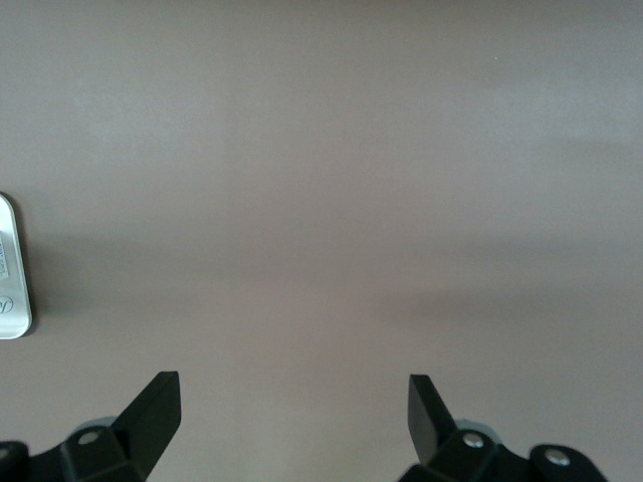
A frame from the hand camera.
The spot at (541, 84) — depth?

In camera coordinates, the spot at (541, 84) has a depth of 509 millimetres.

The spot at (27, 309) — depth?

In camera coordinates, the spot at (27, 309) has a depth of 564 millimetres.

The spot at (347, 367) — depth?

In camera coordinates, the spot at (347, 367) has a depth of 592 millimetres.

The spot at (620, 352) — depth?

In camera coordinates, the spot at (620, 352) has a depth of 587 millimetres.

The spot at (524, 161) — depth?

In camera coordinates, the spot at (524, 161) has a depth of 529 millimetres.

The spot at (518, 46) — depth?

In camera coordinates, the spot at (518, 46) has a depth of 499 millimetres.

